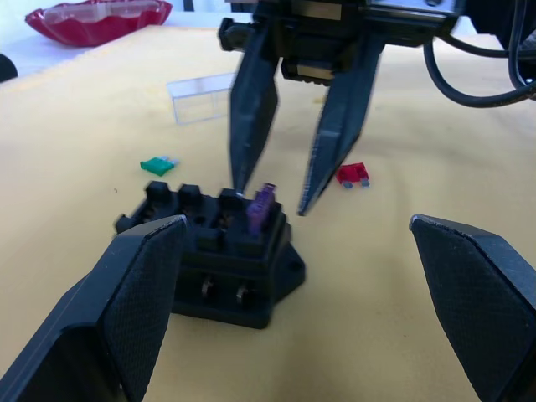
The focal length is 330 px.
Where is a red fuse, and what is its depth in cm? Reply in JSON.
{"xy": [353, 174], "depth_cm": 20.2}
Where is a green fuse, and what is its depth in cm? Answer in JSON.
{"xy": [157, 164], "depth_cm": 22.6}
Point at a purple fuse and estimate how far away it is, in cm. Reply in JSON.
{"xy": [264, 206], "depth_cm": 13.3}
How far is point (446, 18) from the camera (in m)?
0.119
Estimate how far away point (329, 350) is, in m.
0.122
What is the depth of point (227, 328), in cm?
13.4
